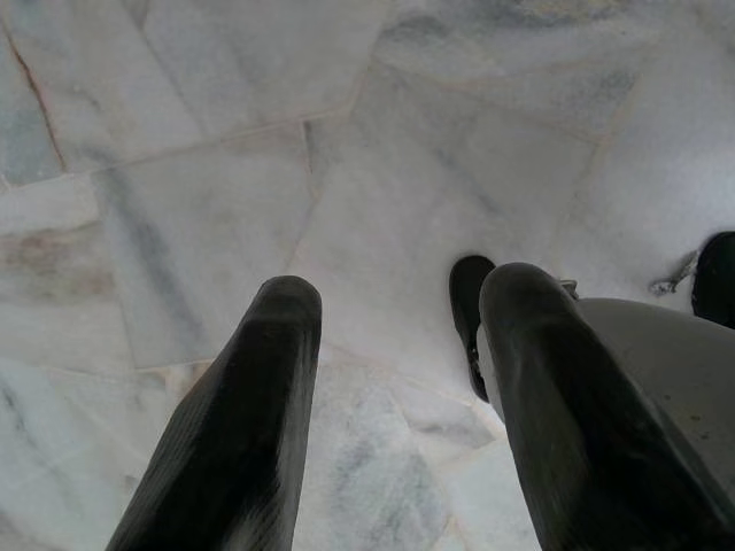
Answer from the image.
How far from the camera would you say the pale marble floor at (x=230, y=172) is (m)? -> 0.659
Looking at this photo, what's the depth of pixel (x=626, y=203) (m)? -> 0.585
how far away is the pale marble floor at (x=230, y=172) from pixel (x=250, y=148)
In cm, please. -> 4.5
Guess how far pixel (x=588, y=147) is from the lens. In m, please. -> 0.587
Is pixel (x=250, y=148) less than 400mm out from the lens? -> No
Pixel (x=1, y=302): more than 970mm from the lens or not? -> No
